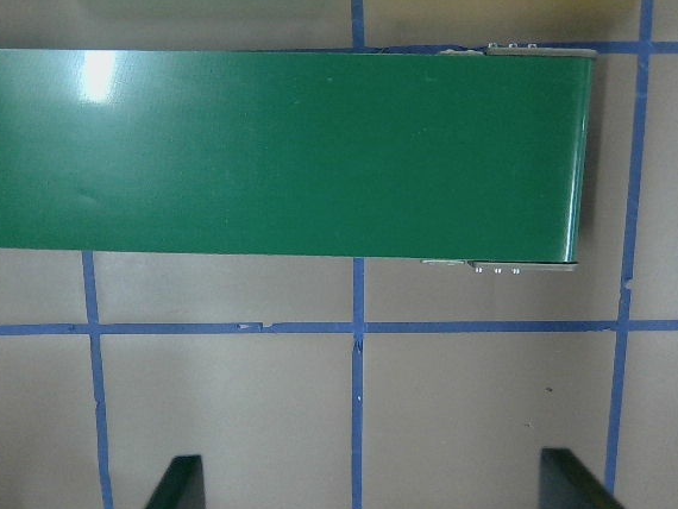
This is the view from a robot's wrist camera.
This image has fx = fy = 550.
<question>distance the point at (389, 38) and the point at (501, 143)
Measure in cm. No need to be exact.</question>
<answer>About 14 centimetres apart.</answer>
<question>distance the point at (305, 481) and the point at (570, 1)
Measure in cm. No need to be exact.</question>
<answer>About 49 centimetres apart.</answer>
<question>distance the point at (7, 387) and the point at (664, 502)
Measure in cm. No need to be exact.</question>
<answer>About 64 centimetres apart.</answer>
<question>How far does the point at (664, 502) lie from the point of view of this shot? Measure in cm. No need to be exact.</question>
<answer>About 53 centimetres from the camera.</answer>
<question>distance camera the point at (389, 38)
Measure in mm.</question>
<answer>The point at (389, 38) sits about 468 millimetres away.</answer>
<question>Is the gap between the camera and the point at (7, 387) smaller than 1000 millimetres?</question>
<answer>yes</answer>
